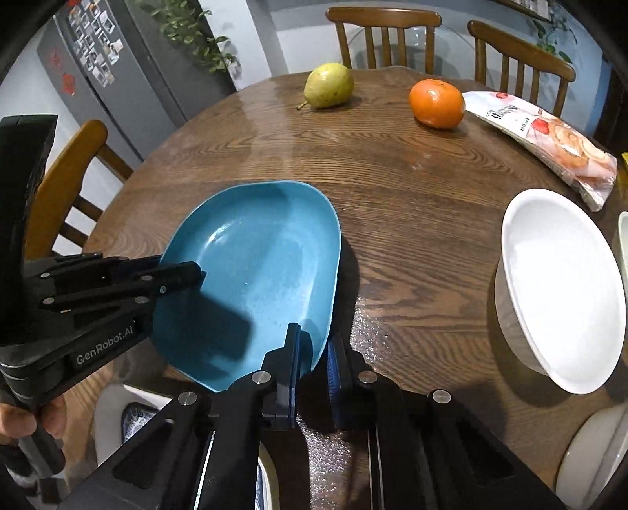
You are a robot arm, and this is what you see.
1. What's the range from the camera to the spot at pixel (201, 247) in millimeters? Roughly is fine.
Roughly 166 mm.
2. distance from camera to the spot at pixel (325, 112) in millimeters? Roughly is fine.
Roughly 242 mm.
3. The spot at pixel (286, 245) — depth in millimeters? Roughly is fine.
Roughly 151 mm.
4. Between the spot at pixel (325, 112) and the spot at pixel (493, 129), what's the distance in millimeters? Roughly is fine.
Roughly 204 mm.
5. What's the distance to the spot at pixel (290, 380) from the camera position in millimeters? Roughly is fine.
Roughly 80 mm.
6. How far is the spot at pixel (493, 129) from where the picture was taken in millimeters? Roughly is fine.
Roughly 186 mm.
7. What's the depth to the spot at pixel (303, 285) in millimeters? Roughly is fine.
Roughly 137 mm.
